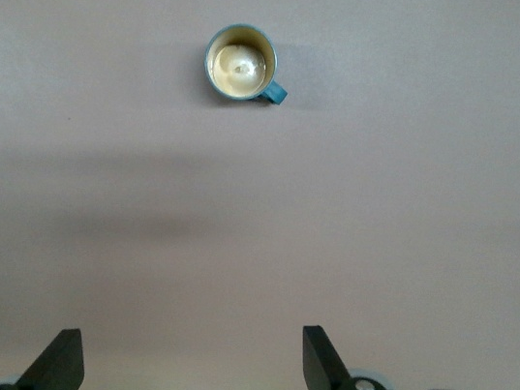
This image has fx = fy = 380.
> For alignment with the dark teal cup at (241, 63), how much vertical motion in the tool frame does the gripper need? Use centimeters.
Up by 20.1 cm
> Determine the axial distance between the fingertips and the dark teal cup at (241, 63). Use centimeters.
Around 37.7 cm
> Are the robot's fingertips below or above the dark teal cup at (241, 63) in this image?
Below
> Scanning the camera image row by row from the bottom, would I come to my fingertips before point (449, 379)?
No
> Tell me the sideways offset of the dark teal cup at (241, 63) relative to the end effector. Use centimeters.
Right by 4.5 cm
